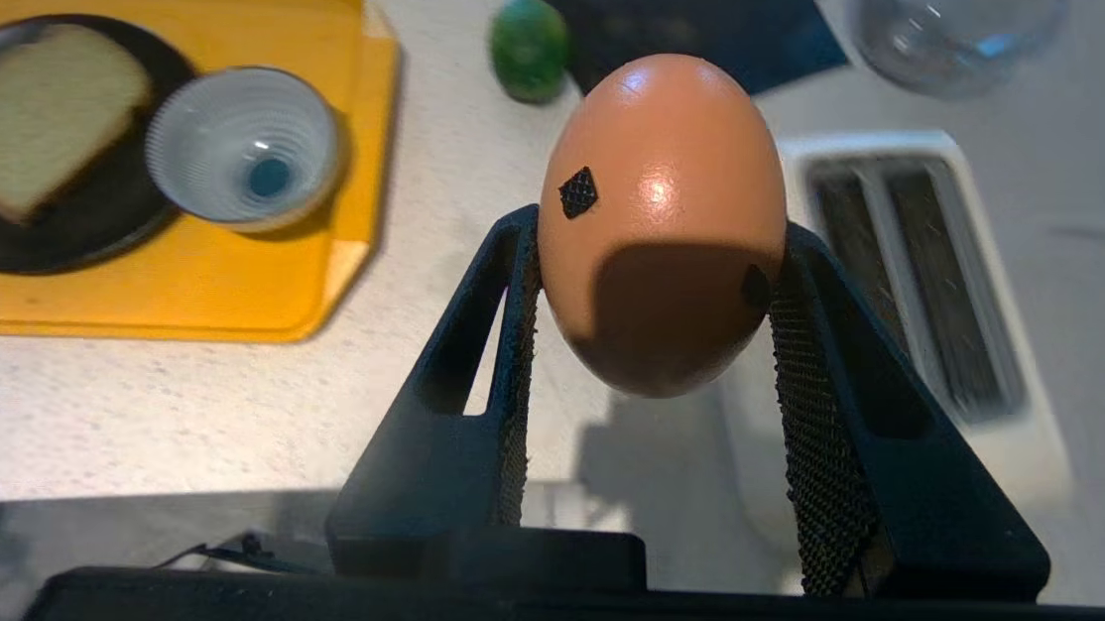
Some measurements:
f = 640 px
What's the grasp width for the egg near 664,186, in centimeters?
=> about 4.0 centimetres
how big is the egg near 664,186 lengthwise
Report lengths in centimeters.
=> about 5.8 centimetres
